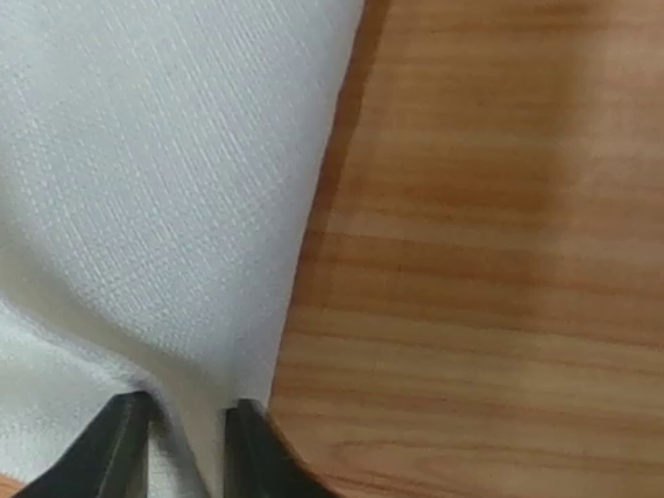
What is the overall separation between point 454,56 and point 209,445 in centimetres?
7.6

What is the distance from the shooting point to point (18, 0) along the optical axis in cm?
13.6

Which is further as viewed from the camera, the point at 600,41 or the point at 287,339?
the point at 287,339

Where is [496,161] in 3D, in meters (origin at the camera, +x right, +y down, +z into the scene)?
(0.024, -0.013, 0.139)

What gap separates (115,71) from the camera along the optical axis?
5.44 inches

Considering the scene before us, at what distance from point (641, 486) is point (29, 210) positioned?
4.46 inches

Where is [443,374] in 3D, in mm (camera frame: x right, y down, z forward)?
(18, 21, 152)

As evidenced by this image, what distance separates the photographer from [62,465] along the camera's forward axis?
0.345ft

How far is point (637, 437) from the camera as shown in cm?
15.1

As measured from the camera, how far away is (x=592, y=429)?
0.151 m

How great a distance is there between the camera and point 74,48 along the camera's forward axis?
138 millimetres

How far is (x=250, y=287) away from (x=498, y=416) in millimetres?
47

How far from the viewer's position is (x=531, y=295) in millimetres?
146

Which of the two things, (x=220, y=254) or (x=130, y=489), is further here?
(x=220, y=254)

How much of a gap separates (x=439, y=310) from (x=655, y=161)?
38mm

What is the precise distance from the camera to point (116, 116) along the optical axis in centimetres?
14.1

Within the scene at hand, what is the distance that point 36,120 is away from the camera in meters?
0.142

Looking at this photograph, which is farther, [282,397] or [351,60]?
[282,397]

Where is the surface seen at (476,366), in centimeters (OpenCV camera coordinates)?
(2.3, 2.0, 15.1)

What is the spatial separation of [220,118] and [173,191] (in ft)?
0.048

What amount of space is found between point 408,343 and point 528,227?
1.07 inches
